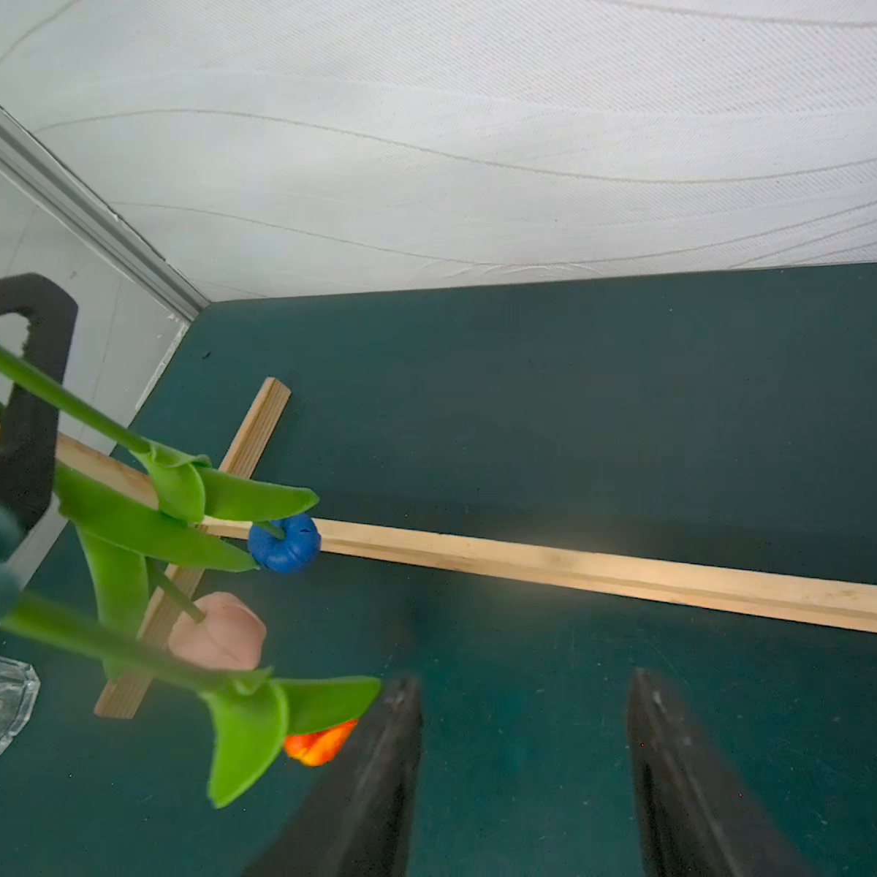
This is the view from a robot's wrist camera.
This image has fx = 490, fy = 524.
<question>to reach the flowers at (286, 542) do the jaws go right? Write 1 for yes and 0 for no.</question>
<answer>0</answer>
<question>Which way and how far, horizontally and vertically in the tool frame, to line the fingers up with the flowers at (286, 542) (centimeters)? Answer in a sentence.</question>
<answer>To line the gripper up with the flowers at (286, 542) in its own frame, it should move 13.9 centimeters left and 10.3 centimeters down.</answer>
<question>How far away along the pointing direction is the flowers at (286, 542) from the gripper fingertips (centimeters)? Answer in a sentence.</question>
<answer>Ignoring sideways offset, the flowers at (286, 542) is ahead of the fingertips along the gripper's pointing direction by 17.2 centimeters.</answer>
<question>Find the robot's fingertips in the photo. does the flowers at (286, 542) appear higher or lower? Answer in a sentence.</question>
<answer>The flowers at (286, 542) is higher in the photo.</answer>
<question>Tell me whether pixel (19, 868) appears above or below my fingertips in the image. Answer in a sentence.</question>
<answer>In the image, pixel (19, 868) is below the fingertips.</answer>
